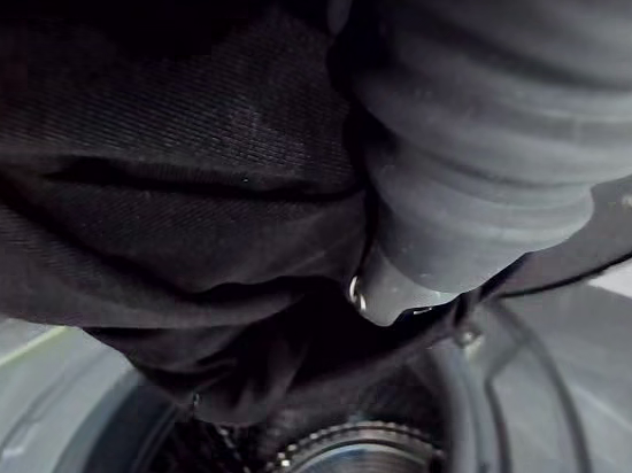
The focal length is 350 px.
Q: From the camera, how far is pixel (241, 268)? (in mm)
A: 75
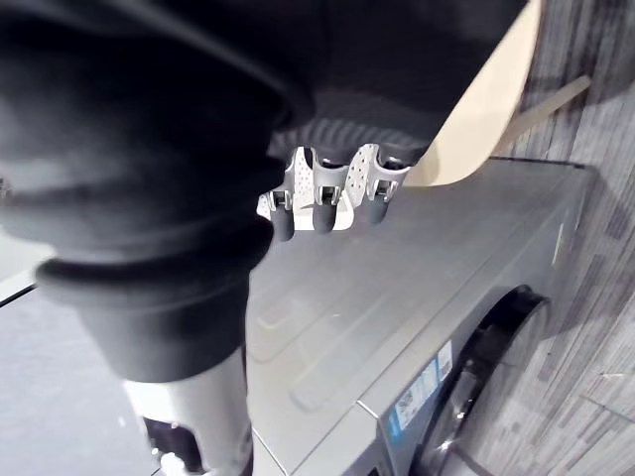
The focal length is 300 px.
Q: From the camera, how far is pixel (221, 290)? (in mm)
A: 58
